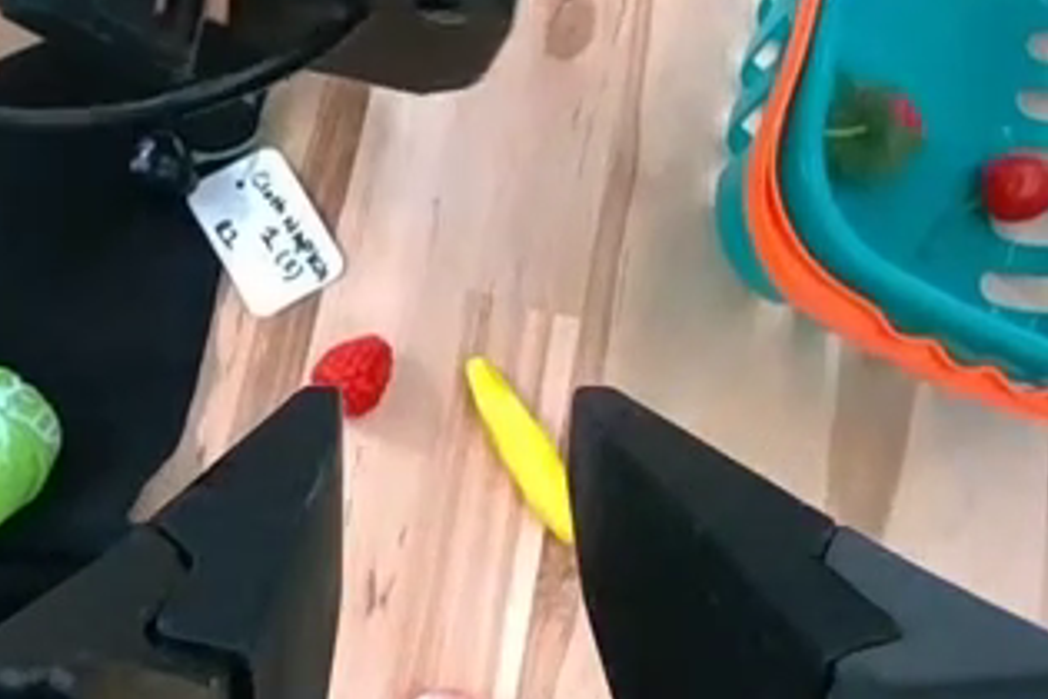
Which has less clearance from the photo's bottom edge, the white tag @ <254, 211> or the red strawberry @ <350, 361>?
Answer:
the red strawberry
Which half of the frame is the worse place to drop a tool that must not touch the red strawberry @ <350, 361>, left or right?
Answer:
left
Would a small pan to the right move the white tag @ <254, 211> closer to the edge of the picture?
Answer:
yes
